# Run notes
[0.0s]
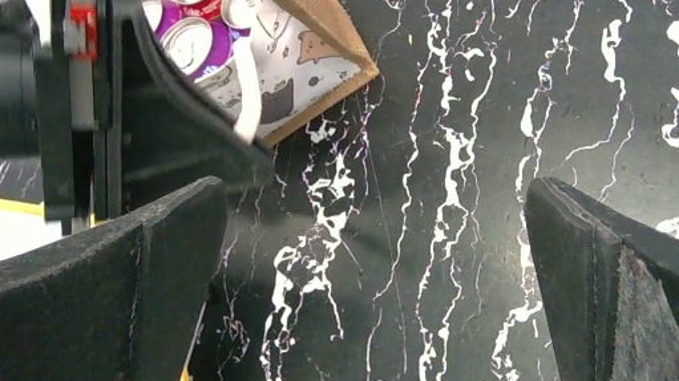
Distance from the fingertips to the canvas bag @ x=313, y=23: 9.4 inches.
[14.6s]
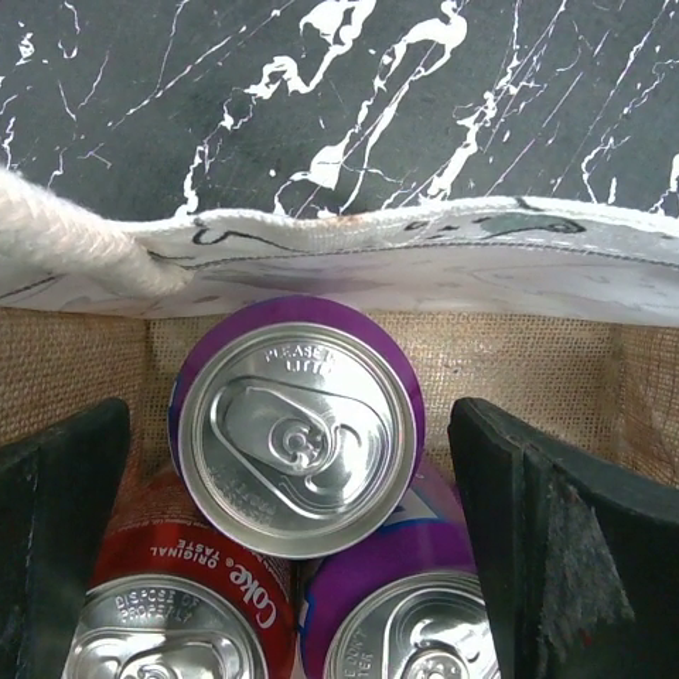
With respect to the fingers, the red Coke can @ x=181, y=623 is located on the left.
